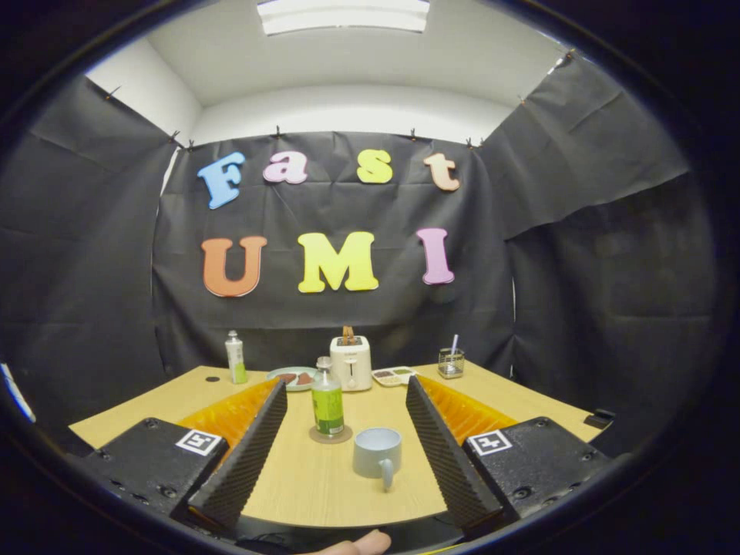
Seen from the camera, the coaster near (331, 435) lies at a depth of 16.4 inches.
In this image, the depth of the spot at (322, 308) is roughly 40.0 inches.
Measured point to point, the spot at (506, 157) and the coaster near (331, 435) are 61.7 inches apart.
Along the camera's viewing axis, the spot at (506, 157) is 41.9 inches out.
